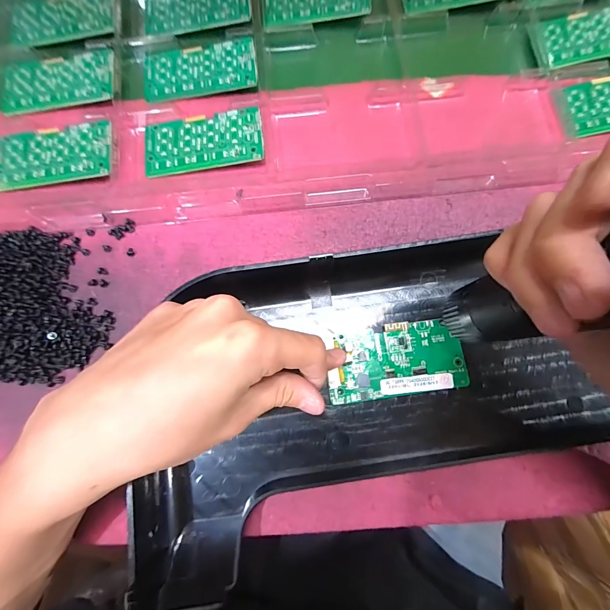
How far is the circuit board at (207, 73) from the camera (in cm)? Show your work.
Endpoints: (143, 80), (256, 61)
Actual span ≈ 9.6 cm
Span in the image = √((256 − 143)² + (80 − 61)²) = 115 px
Focal length ≈ 340 px
Depth = focal length × actual span / span in the image = 340 × 9.6 / 115 = 28.4 cm
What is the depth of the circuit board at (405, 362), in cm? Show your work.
Endpoints: (327, 374), (463, 355)
Actual span ≈ 9.4 cm
Span in the image = √((463 − 327)² + (374 − 355)²) = 137 px
Depth = focal length × actual span / span in the image = 340 × 9.4 / 137 = 23.3 cm
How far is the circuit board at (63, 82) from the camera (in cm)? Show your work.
Endpoints: (0, 92), (114, 73)
Actual span ≈ 9.5 cm
Span in the image = √((114 − 0)² + (92 − 73)²) = 116 px
Depth = focal length × actual span / span in the image = 340 × 9.5 / 116 = 27.8 cm
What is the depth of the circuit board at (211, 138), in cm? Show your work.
Endpoints: (144, 152), (262, 132)
Actual span ≈ 9.4 cm
Span in the image = √((262 − 144)² + (152 − 132)²) = 120 px
Depth = focal length × actual span / span in the image = 340 × 9.4 / 120 = 26.6 cm
